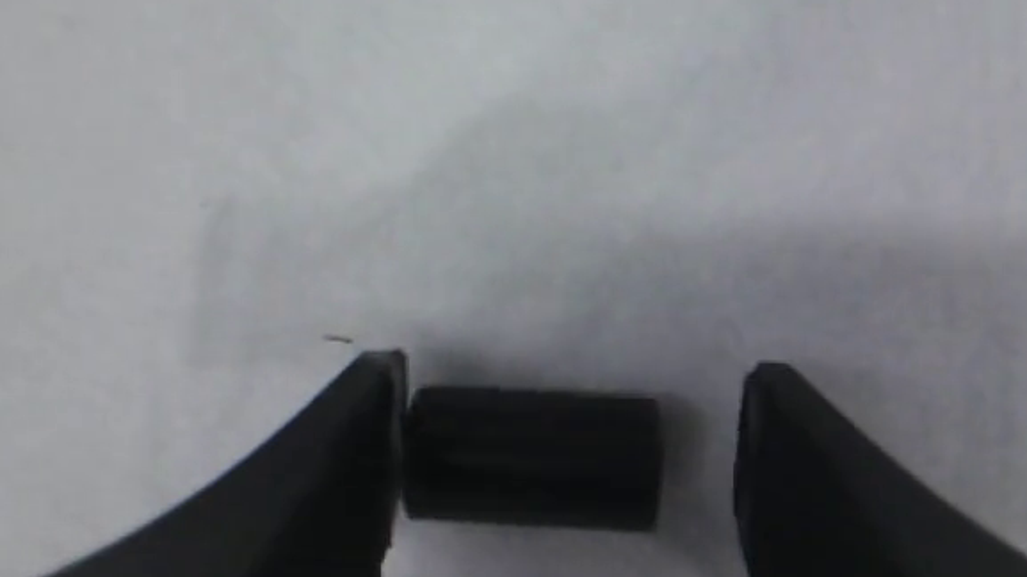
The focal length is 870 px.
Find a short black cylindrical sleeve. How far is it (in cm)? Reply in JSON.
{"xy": [533, 460], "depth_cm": 11.0}
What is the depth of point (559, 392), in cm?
11.9
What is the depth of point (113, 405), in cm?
12.5
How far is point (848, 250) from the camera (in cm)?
12.3
